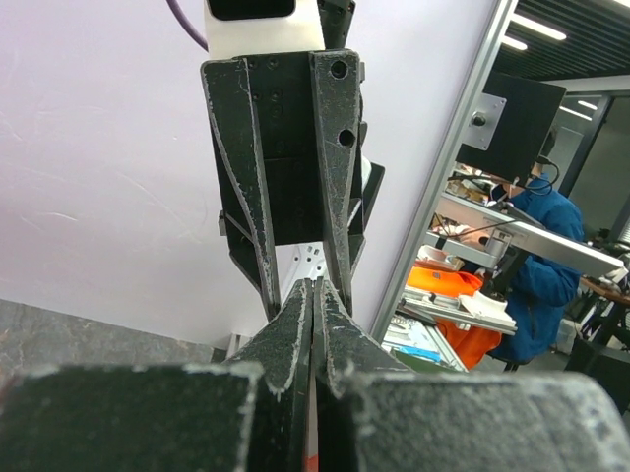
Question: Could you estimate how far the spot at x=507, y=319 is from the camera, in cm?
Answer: Roughly 140.9 cm.

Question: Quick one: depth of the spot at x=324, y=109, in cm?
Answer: Approximately 19.6 cm.

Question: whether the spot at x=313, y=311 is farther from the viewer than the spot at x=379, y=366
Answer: Yes

